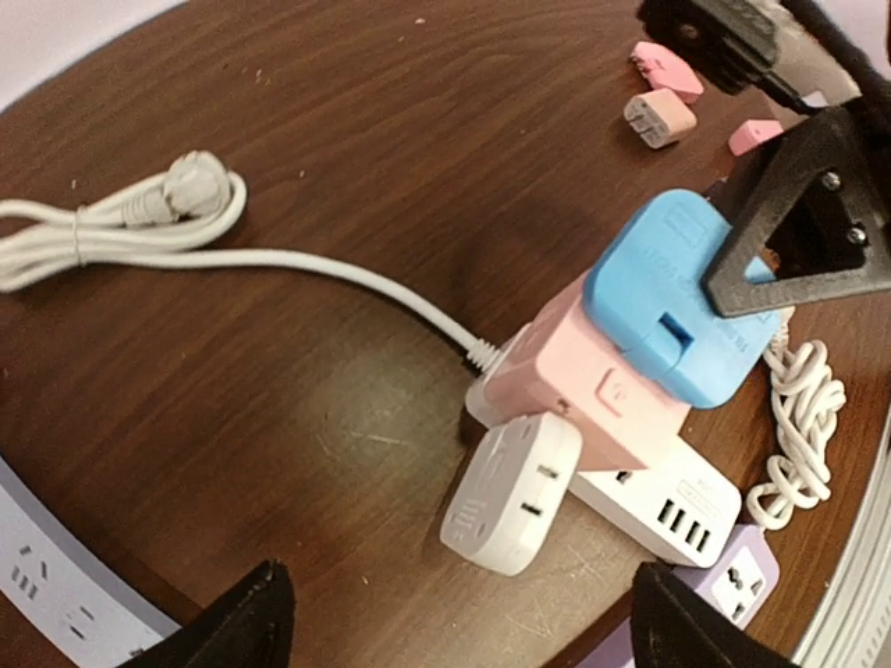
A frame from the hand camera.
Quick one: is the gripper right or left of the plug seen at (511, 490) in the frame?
Left.
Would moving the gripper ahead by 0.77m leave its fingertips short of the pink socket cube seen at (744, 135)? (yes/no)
No.
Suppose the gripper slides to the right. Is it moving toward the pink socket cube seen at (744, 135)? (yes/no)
Yes.
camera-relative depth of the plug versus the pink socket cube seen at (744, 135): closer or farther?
Closer.
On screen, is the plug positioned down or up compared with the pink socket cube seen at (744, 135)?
Down.
